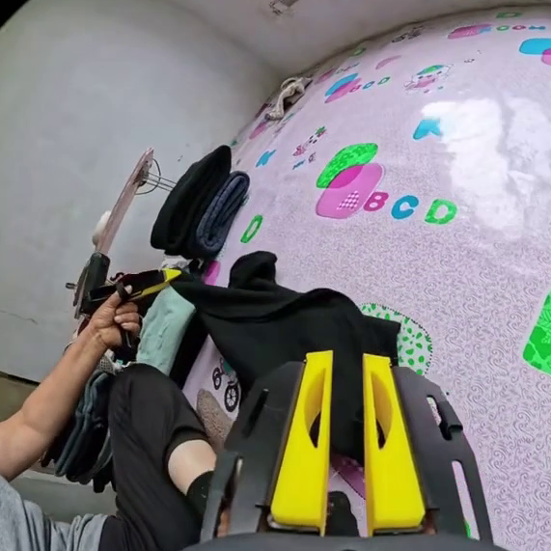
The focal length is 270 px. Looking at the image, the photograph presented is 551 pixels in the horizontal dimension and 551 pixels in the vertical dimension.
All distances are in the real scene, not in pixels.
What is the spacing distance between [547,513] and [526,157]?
0.73m

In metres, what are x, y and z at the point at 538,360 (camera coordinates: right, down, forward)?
(0.392, 0.101, 0.262)

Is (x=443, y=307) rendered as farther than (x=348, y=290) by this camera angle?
No

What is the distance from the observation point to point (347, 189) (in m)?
0.85

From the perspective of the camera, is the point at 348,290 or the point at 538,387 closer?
the point at 538,387

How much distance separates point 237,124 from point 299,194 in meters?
1.85

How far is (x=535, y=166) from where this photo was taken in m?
0.42

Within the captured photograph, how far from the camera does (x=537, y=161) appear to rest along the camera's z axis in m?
0.42

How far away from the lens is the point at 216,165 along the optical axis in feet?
4.64

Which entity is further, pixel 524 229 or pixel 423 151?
pixel 423 151

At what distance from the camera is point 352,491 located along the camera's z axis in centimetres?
37.1

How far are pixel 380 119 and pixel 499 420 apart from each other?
3.617 ft

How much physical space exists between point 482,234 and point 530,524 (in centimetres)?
52.8

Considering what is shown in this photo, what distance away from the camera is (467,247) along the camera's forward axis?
0.45 m

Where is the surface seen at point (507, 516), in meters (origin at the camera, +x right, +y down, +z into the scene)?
(0.315, 0.325, 0.173)

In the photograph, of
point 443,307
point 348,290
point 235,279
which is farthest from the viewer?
point 235,279

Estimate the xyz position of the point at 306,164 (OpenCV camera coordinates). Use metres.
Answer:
(0.114, -0.493, 1.185)

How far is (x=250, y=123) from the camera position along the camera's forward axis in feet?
8.37

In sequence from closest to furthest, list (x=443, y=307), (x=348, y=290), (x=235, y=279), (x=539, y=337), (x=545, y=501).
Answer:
(x=545, y=501), (x=539, y=337), (x=443, y=307), (x=348, y=290), (x=235, y=279)

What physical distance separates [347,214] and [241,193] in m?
0.82

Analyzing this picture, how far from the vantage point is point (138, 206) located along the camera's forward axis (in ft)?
7.47

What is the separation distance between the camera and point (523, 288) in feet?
1.09

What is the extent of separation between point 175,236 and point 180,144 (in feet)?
4.60
